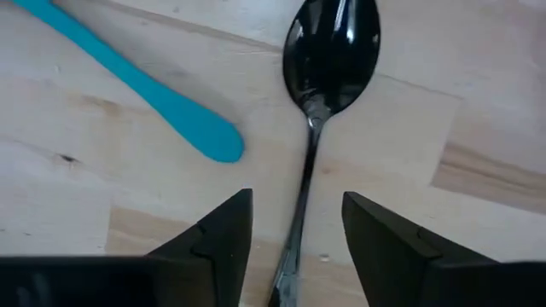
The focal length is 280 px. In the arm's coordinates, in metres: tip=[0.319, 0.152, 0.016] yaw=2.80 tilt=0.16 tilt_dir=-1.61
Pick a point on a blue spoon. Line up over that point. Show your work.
Blue spoon: pixel (211, 133)
Where the gripper would land: (297, 181)
Error right in the image ~ -0.040 m
Error up in the image ~ 0.024 m
Image right, in the arm's axes = (cos(yaw), sin(yaw)) = (cos(2.80), sin(2.80)) = (-0.942, 0.335)
Image up, in the arm's axes = (-sin(yaw), cos(yaw)) = (-0.335, -0.942)
Move = error right * image right + error up * image up = -0.040 * (-0.942, 0.335) + 0.024 * (-0.335, -0.942) = (0.030, -0.036) m
Target = tip + move = (0.319, 0.152) + (0.030, -0.036) = (0.349, 0.116) m
Length of the move = sqrt(0.030**2 + (-0.036)**2) = 0.047 m
Already lined up (within 0.02 m)? 0.047 >= 0.02, so no
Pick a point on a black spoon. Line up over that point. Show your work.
Black spoon: pixel (333, 39)
Where the gripper would land: (297, 181)
Error right in the image ~ 0.012 m
Error up in the image ~ 0.063 m
Image right, in the arm's axes = (cos(yaw), sin(yaw)) = (cos(2.80), sin(2.80)) = (-0.942, 0.335)
Image up, in the arm's axes = (-sin(yaw), cos(yaw)) = (-0.335, -0.942)
Move = error right * image right + error up * image up = 0.012 * (-0.942, 0.335) + 0.063 * (-0.335, -0.942) = (-0.032, -0.055) m
Target = tip + move = (0.319, 0.152) + (-0.032, -0.055) = (0.287, 0.097) m
Length of the move = sqrt((-0.032)**2 + (-0.055)**2) = 0.064 m
Already lined up (within 0.02 m)? 0.064 >= 0.02, so no
